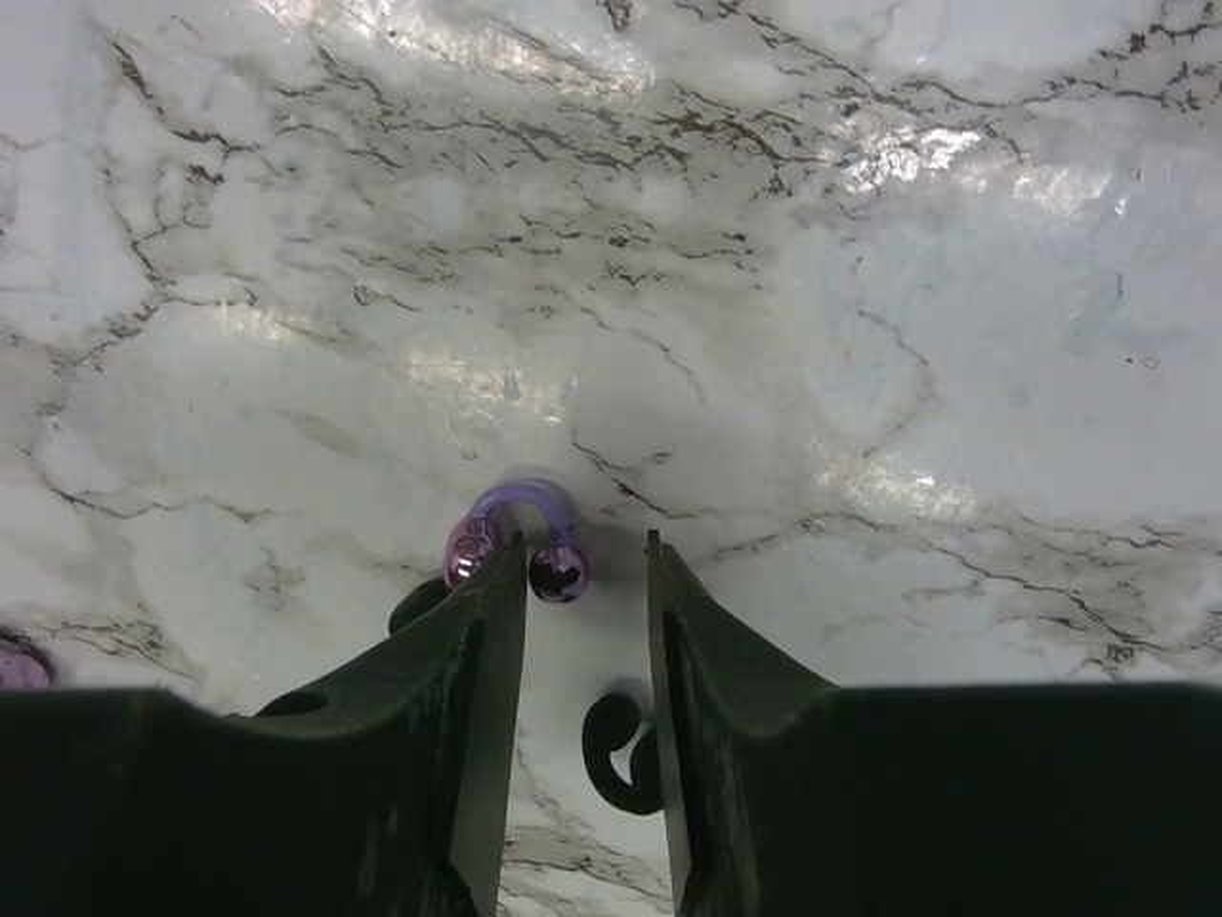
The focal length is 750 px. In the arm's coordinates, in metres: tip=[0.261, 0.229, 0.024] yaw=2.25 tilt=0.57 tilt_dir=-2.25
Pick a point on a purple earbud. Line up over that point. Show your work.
Purple earbud: at (558, 568)
Where the gripper would land: (594, 537)
Error right in the image ~ -0.006 m
Error up in the image ~ -0.004 m
Image right, in the arm's axes = (cos(yaw), sin(yaw)) = (cos(2.25), sin(2.25)) = (-0.628, 0.778)
Image up, in the arm's axes = (-sin(yaw), cos(yaw)) = (-0.778, -0.628)
Move = error right * image right + error up * image up = -0.006 * (-0.628, 0.778) + (-0.004) * (-0.778, -0.628) = (0.007, -0.002) m
Goal = tip + move = (0.261, 0.229) + (0.007, -0.002) = (0.268, 0.227) m
Length of the move = sqrt(0.007**2 + (-0.002)**2) = 0.007 m
Lined up to begin with (within 0.02 m)? 0.007 < 0.02, so yes
